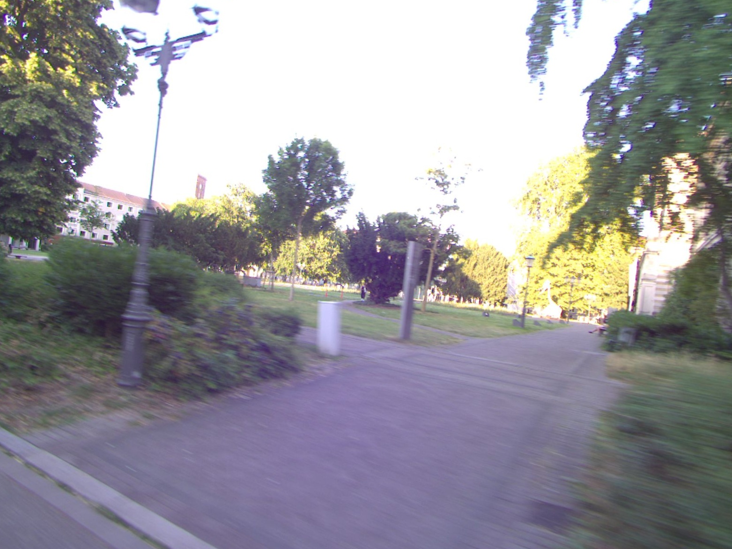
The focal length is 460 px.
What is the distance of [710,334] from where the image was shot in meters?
13.5

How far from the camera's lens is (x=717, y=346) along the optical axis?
12.8m

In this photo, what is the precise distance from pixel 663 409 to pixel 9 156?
26.9 m

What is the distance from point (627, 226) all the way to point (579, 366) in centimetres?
494

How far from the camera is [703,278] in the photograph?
1243 cm

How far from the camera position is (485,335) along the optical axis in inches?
638

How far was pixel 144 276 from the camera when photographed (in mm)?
4794

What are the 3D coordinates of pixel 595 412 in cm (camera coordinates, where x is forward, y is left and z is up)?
(605, -299, -173)

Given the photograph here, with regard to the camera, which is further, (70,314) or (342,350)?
(342,350)

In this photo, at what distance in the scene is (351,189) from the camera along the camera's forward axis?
21112mm

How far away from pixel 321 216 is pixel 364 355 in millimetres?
13599

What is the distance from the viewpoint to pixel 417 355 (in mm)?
9101

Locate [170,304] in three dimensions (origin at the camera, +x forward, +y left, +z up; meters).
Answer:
(6.02, 2.58, -0.38)

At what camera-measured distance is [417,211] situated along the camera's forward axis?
88.7ft

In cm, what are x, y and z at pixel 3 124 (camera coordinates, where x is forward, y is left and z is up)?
(2048, 1619, 646)

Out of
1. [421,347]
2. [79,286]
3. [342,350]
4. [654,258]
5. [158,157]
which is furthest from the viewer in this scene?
[654,258]

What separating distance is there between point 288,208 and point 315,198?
125 centimetres

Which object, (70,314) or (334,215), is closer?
(70,314)

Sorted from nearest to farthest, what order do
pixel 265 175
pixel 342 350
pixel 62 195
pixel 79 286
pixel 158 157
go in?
pixel 158 157
pixel 79 286
pixel 342 350
pixel 265 175
pixel 62 195

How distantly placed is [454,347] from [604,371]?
328cm

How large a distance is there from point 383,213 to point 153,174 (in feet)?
85.4

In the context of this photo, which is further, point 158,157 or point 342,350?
point 342,350

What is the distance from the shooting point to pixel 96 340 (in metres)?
5.53
